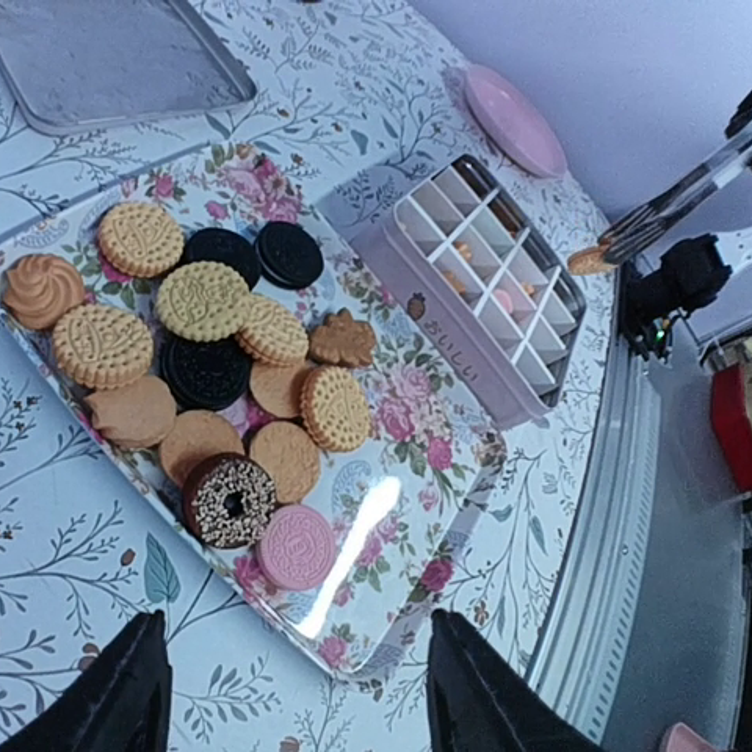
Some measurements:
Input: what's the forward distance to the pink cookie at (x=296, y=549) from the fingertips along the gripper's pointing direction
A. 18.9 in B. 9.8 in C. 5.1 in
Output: C
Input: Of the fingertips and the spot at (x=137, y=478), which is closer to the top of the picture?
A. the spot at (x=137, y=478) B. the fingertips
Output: A
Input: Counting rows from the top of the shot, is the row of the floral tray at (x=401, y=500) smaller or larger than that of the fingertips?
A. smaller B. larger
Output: A
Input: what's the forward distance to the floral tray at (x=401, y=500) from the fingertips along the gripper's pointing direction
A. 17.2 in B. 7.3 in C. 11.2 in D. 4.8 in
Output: B
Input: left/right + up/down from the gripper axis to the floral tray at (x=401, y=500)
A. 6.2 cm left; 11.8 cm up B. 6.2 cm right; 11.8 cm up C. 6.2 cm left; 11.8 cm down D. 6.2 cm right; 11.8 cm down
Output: D
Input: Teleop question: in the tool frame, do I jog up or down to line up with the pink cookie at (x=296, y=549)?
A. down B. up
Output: A
